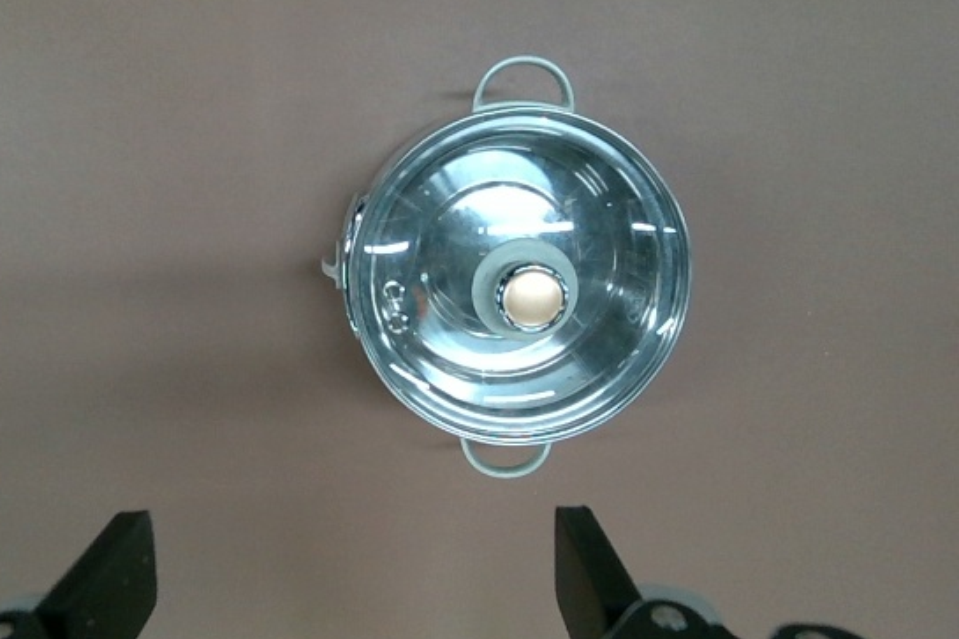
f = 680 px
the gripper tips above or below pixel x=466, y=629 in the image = above
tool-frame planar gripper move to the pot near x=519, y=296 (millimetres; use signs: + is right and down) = 92, -10
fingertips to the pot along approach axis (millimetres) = 289
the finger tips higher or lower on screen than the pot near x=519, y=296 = lower
